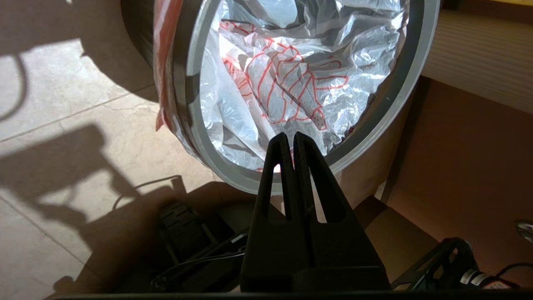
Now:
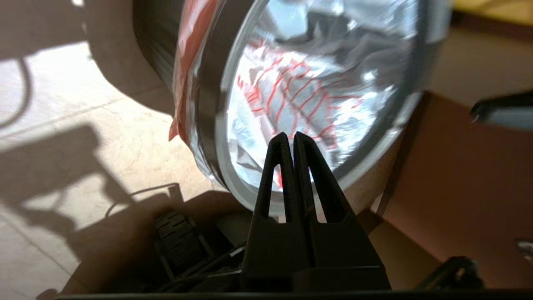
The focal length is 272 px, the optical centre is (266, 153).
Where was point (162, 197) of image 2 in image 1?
[166, 189]
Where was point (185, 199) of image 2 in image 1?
[187, 190]
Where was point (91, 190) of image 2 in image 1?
[98, 184]
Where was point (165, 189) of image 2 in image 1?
[168, 181]
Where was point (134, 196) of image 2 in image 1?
[139, 189]
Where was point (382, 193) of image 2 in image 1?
[386, 181]
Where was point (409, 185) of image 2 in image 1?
[411, 171]
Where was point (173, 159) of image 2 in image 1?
[174, 152]
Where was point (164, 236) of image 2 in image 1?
[168, 226]
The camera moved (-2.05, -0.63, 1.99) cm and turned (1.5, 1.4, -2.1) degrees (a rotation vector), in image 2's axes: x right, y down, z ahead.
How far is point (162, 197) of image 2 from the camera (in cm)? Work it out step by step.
Same point in image 1: (166, 189)
Lens distortion: small
With the camera's turn undone = (166, 189) rotated by (-1.5, -1.4, 2.1) degrees = (157, 193)
Disparity in x = 157 - 162 = -5 px, too small to triangulate
Depth by eye: about 57.9 cm
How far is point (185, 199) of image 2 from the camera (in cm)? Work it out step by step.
Same point in image 1: (187, 190)
Lens distortion: small
With the camera's turn undone = (187, 190) rotated by (-1.5, -1.4, 2.1) degrees = (178, 195)
Disparity in x = 178 - 185 = -7 px, too small to triangulate
Depth by eye: about 62.0 cm
